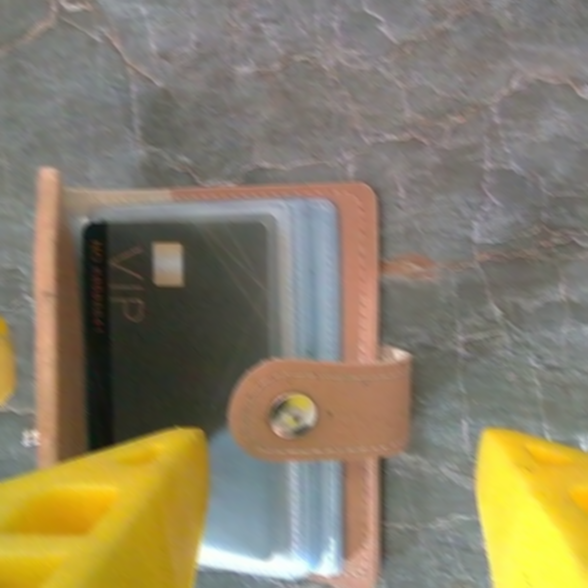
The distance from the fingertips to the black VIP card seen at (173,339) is 7 centimeters.
